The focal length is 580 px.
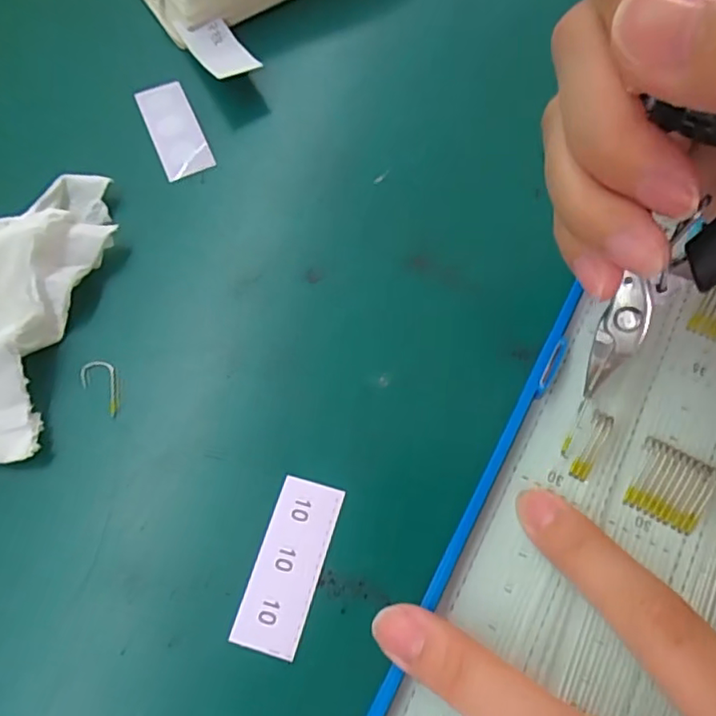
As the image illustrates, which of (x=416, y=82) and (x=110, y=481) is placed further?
(x=416, y=82)

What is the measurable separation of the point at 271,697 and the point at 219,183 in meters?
0.17

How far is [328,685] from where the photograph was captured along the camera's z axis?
5.93 inches

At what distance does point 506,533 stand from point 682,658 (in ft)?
0.16

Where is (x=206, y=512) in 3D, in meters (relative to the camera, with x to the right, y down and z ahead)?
(-0.044, 0.045, 0.169)

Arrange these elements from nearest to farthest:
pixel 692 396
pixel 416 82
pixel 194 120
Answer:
pixel 692 396, pixel 194 120, pixel 416 82

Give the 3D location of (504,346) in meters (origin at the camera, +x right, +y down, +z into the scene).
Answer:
(0.047, -0.004, 0.188)

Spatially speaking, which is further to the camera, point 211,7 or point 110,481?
point 211,7

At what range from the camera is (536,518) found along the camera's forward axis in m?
0.15

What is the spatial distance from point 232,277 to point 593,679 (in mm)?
158

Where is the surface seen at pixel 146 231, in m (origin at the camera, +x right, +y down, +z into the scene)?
(-0.077, -0.046, 0.213)

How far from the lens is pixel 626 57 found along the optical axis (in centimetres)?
10.7

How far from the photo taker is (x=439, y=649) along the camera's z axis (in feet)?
0.43

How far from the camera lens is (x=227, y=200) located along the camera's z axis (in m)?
0.21

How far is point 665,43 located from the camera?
10.5 centimetres

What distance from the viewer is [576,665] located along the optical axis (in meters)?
0.15

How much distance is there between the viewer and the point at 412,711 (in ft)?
0.47

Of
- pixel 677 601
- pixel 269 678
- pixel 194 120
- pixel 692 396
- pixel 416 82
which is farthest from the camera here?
pixel 416 82

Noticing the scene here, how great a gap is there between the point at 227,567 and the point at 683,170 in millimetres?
148

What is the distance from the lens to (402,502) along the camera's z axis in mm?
170

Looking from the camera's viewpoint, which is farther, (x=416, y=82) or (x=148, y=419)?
(x=416, y=82)

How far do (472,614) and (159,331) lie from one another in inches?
5.07
